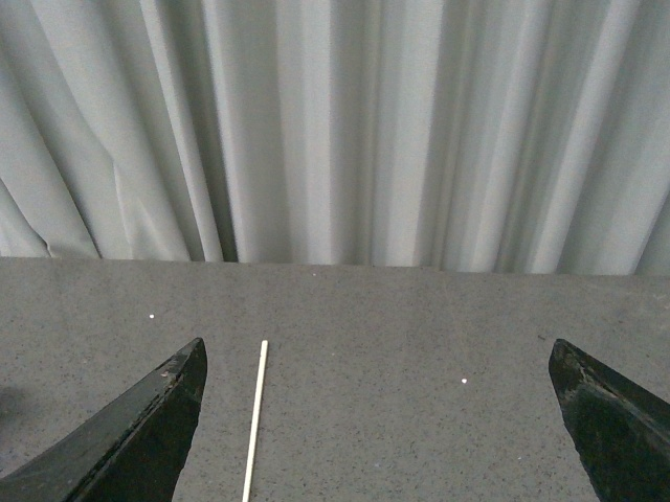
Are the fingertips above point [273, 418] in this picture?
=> yes
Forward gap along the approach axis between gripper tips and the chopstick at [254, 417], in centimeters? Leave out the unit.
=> 20.5
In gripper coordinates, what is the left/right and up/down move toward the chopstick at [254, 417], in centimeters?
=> left: 9.0, then down: 28.2
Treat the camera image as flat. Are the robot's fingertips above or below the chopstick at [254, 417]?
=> above
